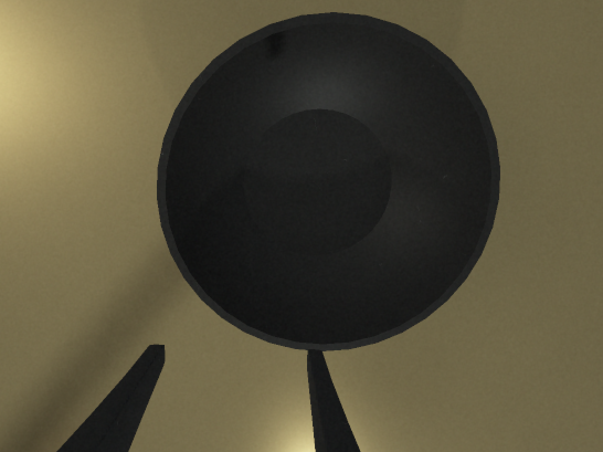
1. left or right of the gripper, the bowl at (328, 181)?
Right.
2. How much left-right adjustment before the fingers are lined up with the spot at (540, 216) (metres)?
Right by 0.127 metres.
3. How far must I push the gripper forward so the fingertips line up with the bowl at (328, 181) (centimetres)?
5.8 centimetres.
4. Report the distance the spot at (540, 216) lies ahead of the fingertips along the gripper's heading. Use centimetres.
6.3 centimetres.
